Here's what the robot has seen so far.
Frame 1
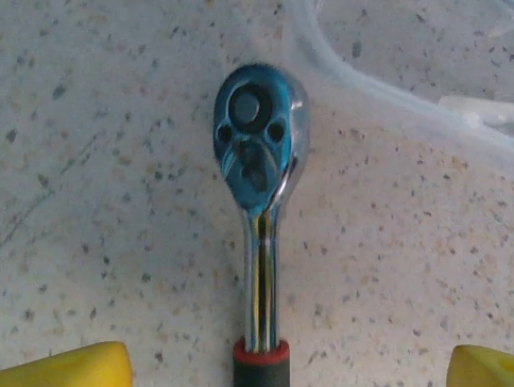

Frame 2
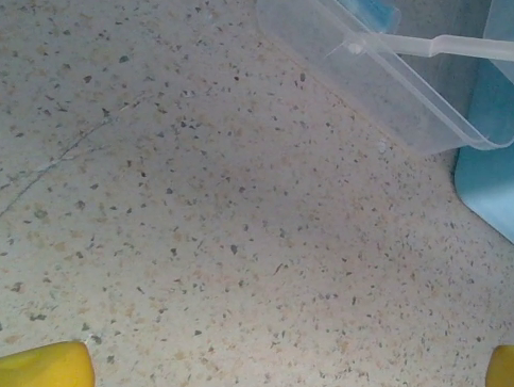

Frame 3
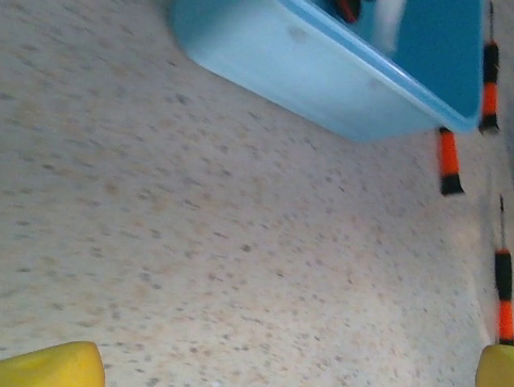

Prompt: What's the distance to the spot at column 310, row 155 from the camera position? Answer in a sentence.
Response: The distance between the camera and the spot at column 310, row 155 comes out to 23.3 centimetres.

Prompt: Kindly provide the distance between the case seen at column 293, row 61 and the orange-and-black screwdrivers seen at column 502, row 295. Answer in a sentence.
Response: The segment joining the case seen at column 293, row 61 and the orange-and-black screwdrivers seen at column 502, row 295 has a length of 30.4 centimetres.

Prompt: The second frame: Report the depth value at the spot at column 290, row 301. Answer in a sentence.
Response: The camera sees the spot at column 290, row 301 at a depth of 19.7 centimetres.

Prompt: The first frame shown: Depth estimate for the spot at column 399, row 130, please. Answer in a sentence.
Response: Along the camera's viewing axis, the spot at column 399, row 130 is 14.3 centimetres out.

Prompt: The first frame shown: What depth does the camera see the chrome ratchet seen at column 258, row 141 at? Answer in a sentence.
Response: The distance between the camera and the chrome ratchet seen at column 258, row 141 comes out to 11.7 centimetres.

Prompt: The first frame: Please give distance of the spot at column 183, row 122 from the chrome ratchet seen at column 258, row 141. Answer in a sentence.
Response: The vector from the spot at column 183, row 122 to the chrome ratchet seen at column 258, row 141 has a length of 2.9 centimetres.

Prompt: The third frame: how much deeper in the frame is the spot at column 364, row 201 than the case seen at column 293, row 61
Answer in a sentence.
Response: Taking the case seen at column 293, row 61 as the reference, the spot at column 364, row 201 is farther away by 8.6 centimetres.

